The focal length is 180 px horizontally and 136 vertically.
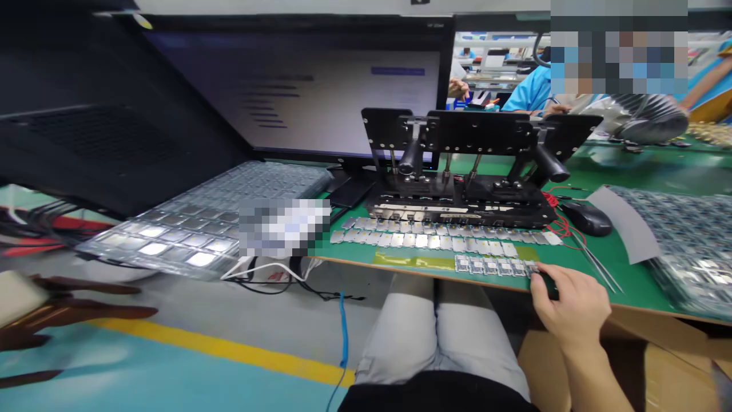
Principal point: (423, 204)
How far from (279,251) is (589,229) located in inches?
23.51

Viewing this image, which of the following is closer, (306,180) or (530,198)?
(530,198)

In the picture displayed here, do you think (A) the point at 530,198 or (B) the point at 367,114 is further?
(A) the point at 530,198

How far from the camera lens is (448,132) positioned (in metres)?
0.277

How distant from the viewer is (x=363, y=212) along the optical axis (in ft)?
1.256

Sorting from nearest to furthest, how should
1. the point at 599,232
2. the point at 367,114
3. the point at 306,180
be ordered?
the point at 367,114 < the point at 599,232 < the point at 306,180

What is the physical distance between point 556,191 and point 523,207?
21.0 centimetres

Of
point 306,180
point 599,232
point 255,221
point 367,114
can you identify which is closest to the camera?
point 367,114

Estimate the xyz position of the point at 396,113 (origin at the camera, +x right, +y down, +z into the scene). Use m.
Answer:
(-0.039, -0.176, 0.259)

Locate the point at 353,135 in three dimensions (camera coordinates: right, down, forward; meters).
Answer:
(-0.134, -0.178, 0.346)

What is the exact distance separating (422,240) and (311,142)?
0.352 metres

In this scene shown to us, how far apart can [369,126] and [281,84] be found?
0.600 ft

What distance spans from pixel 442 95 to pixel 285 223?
1.327 feet

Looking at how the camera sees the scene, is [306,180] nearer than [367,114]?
No

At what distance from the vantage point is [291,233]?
0.346 m

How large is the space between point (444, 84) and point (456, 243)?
341 mm

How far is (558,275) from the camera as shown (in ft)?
0.818

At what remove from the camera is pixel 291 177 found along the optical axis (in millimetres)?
426

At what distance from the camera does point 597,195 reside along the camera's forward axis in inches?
15.78

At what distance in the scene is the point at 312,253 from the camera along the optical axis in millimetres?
373

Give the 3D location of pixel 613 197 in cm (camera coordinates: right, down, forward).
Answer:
(39.1, -2.0, 36.6)

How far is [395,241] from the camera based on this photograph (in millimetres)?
328

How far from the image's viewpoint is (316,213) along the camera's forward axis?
0.380m
